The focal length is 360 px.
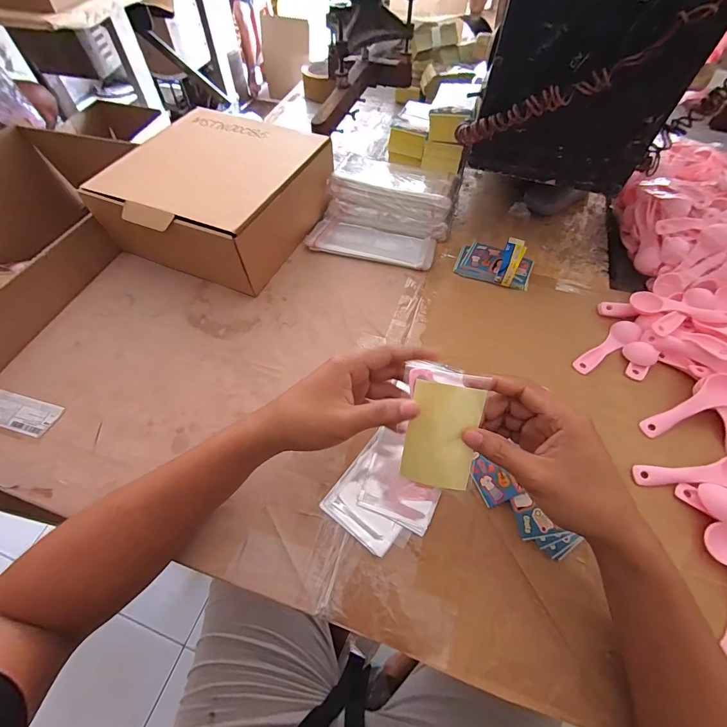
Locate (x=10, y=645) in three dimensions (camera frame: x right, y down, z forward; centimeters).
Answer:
(-26.6, 21.3, 27.5)

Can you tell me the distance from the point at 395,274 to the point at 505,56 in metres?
0.27

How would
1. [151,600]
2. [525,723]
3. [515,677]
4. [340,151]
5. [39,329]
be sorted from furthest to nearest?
[151,600] → [340,151] → [39,329] → [525,723] → [515,677]

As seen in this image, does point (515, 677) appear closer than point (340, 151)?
Yes

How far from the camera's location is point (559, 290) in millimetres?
528

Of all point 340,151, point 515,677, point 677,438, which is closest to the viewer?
point 515,677

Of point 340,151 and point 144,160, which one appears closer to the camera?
point 144,160

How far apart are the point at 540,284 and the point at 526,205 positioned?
0.534ft

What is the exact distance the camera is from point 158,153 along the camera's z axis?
0.53 metres

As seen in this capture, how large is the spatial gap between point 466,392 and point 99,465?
0.39m

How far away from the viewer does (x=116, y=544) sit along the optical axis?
0.969ft

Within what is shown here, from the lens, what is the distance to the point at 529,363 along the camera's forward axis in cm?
46.4

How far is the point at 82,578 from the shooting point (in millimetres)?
288

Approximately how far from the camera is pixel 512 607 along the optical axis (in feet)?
1.08

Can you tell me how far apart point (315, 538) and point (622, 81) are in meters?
0.57

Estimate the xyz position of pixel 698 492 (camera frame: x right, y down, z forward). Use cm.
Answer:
(33.0, 12.7, 35.9)

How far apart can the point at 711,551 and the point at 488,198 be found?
0.57 meters

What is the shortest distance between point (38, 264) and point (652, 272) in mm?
825

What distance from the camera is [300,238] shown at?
574mm

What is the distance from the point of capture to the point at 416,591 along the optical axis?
0.34 meters

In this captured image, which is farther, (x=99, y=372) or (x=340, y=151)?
(x=340, y=151)

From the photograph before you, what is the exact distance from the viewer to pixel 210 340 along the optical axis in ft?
1.57

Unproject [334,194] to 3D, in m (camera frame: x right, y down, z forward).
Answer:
(-0.046, -0.273, 0.588)
